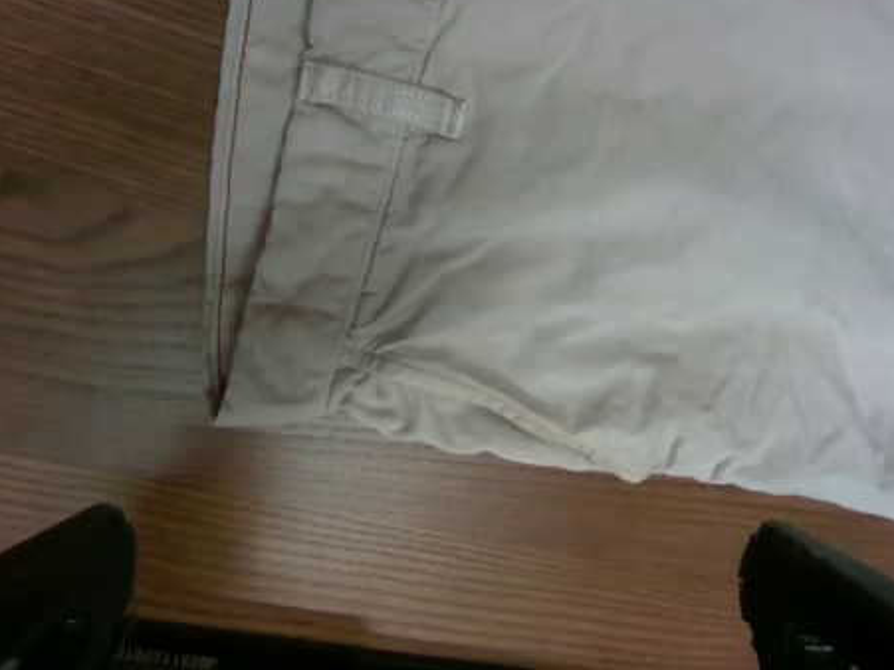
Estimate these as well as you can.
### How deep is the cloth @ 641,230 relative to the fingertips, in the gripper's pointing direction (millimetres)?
Estimated 166 mm.

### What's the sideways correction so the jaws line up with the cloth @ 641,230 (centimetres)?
Approximately 7.6 cm right.

